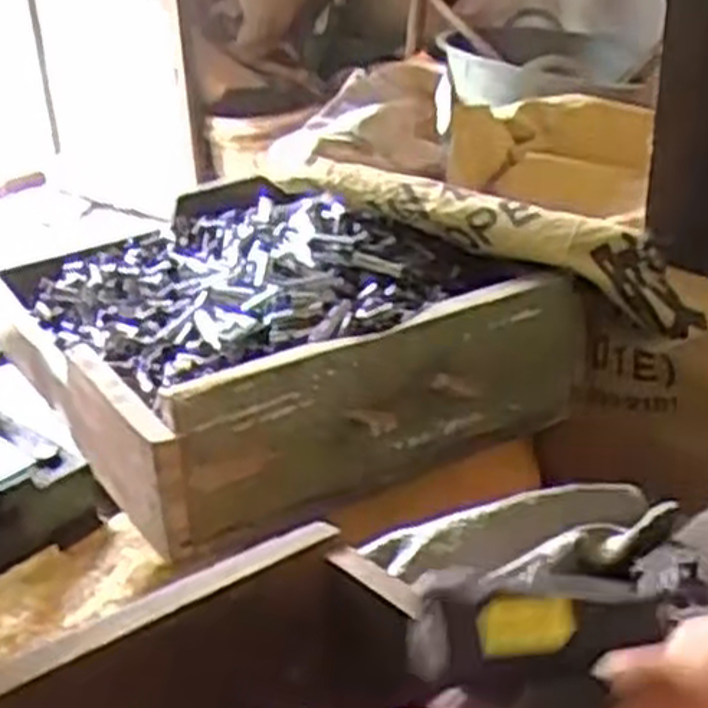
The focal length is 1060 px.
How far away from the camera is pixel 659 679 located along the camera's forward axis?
31.6 cm

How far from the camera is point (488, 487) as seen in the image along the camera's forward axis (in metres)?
0.806

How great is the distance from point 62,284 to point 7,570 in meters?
0.349

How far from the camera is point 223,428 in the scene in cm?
64.6

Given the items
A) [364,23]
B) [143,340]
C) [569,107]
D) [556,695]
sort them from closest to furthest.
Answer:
1. [556,695]
2. [143,340]
3. [569,107]
4. [364,23]

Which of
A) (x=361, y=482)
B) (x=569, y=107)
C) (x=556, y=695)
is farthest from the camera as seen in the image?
(x=569, y=107)

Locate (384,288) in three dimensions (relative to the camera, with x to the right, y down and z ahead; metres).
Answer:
(0.022, -0.047, 0.761)

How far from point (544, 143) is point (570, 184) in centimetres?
5.3

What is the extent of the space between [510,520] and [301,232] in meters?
0.318

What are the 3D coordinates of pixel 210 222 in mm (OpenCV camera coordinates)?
(-139, -128, 1027)

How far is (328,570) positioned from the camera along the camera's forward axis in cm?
50.9

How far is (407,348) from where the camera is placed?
0.706 metres

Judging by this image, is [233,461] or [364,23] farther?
[364,23]

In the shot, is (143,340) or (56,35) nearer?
(143,340)

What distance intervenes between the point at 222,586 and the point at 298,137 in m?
0.490

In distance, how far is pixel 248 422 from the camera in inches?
25.79

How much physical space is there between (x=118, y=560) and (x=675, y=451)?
1.405 ft

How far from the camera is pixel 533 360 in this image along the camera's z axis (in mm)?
777

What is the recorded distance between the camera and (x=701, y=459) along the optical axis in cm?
82.8

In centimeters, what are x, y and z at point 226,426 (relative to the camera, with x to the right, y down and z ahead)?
(-7.8, 4.5, 64.8)

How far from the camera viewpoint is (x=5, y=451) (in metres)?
0.701

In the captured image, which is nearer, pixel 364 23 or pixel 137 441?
pixel 137 441

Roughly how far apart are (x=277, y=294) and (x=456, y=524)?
0.792 ft
